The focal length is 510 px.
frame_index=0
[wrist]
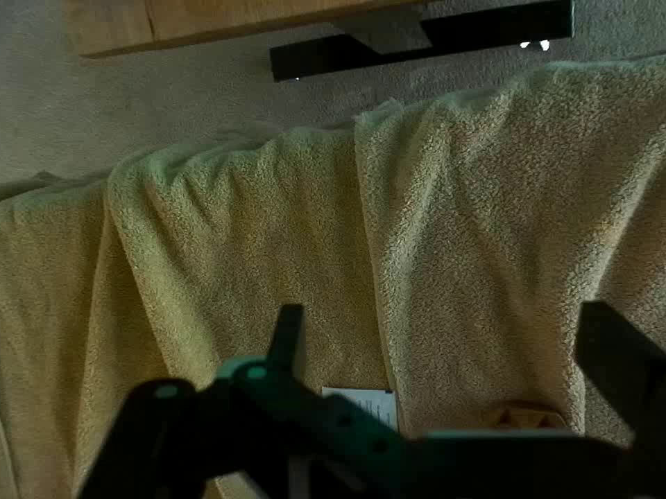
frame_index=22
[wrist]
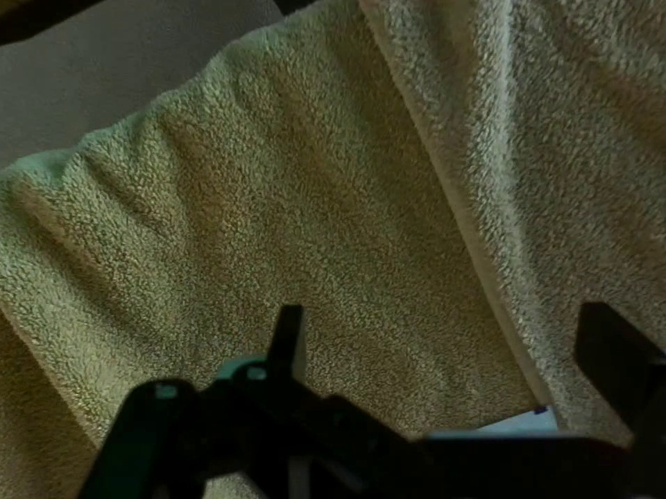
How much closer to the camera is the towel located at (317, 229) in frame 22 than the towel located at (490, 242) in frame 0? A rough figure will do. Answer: 16 cm
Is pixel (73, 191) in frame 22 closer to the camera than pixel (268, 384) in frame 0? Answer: No
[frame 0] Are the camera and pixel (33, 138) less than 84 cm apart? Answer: No
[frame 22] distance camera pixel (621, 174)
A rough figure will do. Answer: 27 cm
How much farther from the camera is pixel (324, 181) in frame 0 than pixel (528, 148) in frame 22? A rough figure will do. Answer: 21 cm
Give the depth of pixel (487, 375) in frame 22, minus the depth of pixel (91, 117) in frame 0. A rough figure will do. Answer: -113 cm
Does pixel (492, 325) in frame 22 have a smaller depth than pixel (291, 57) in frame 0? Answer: Yes
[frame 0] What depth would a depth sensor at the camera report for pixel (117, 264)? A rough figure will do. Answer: 55 cm
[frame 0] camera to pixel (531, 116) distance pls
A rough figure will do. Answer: 42 cm
